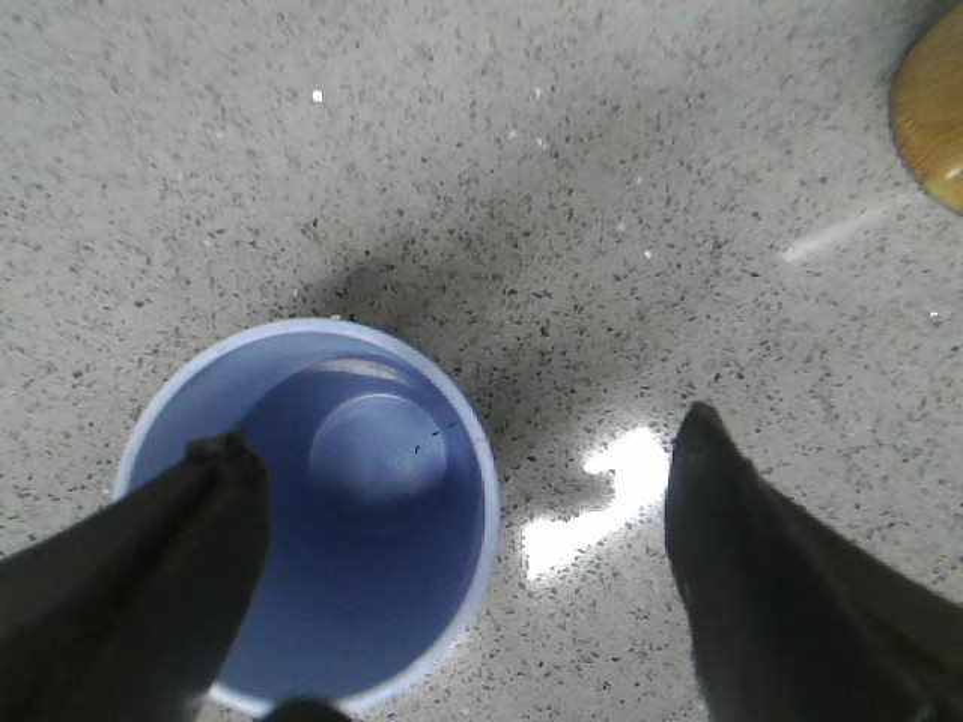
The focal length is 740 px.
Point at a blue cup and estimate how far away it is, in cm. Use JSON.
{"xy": [369, 439], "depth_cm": 25.5}
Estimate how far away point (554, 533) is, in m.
0.251
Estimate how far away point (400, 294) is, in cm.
26.1
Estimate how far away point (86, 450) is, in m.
0.256
